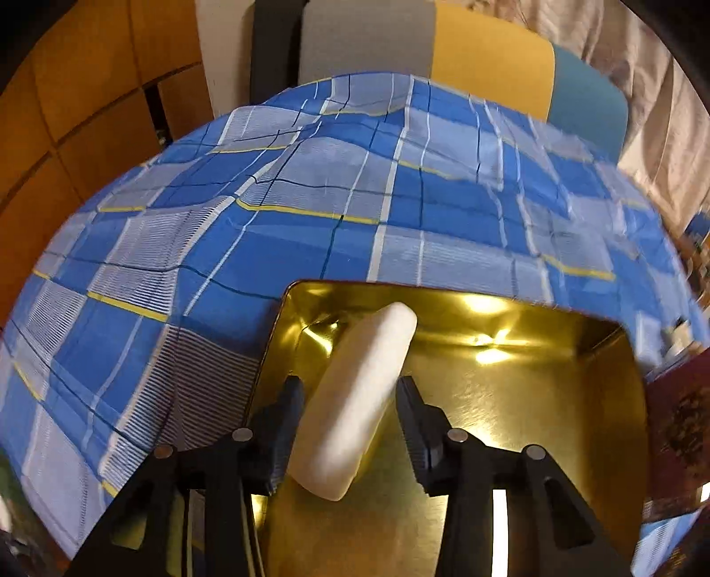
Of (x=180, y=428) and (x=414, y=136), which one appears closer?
(x=180, y=428)

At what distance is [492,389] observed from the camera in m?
0.17

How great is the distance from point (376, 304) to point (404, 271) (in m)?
0.07

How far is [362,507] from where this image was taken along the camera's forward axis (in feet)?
0.43

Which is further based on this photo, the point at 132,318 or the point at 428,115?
the point at 428,115

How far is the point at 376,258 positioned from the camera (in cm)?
23.0

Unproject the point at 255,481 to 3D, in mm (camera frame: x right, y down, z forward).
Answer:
(-26, 48, 62)

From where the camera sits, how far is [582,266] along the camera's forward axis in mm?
232

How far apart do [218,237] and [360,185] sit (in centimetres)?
16.6

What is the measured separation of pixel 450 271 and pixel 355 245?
8.6cm

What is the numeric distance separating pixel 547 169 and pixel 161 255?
66.5 centimetres

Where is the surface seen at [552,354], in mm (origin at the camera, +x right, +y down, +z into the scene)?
(171, 37, 182)

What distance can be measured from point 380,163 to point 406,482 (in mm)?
351

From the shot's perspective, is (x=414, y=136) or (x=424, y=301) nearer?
(x=424, y=301)

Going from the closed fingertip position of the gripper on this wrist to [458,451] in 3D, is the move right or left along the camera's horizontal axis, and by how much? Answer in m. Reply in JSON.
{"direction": "right", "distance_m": 0.033}

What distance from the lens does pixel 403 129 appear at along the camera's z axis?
1.158 ft

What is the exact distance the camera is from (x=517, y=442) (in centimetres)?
14.8

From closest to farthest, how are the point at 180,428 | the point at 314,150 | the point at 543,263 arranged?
the point at 180,428
the point at 543,263
the point at 314,150

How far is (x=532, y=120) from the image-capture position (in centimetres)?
48.6

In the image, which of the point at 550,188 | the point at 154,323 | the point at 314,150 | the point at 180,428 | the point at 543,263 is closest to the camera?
the point at 180,428

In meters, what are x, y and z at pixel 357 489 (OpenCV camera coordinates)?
(0.005, 0.107, 0.139)

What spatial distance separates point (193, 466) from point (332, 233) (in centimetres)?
22.2

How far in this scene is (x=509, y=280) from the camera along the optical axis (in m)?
0.22

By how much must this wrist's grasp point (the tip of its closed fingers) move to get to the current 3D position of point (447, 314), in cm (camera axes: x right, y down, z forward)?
(6.5, -3.2, 4.0)

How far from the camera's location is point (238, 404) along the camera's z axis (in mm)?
166

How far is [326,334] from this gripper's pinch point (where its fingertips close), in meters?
0.06

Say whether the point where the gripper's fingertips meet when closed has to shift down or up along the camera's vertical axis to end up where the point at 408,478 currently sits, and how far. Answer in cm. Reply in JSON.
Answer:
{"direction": "down", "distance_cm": 6.8}
